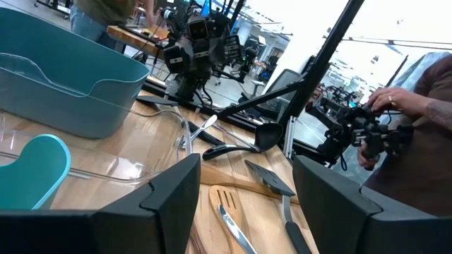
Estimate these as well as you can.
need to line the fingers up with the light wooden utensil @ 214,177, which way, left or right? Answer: Left.
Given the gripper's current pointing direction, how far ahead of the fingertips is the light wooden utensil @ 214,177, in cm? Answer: ~26.9 centimetres.
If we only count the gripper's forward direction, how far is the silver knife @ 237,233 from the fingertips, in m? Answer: ~0.151 metres.
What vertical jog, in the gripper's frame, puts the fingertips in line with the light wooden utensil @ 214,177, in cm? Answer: Down 17.3 centimetres.
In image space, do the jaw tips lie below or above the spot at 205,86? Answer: Below.
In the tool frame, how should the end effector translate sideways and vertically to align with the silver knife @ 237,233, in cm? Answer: Right 0.3 centimetres / down 18.9 centimetres.
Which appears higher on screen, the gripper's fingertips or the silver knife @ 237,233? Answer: The gripper's fingertips.
